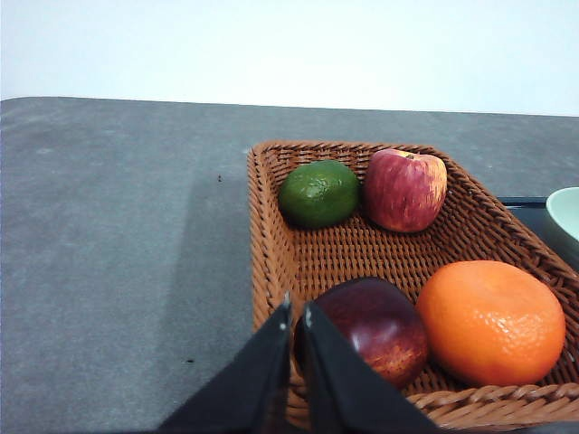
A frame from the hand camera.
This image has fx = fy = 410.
Prompt: Is the green citrus or the purple fruit the nearer one?
Response: purple fruit

Prompt: In the real world, how wide is the green citrus (centimeters)?
Response: 7.2

Prompt: Can you tell how far the apple is from the camera (centimeters)?
Response: 33.6

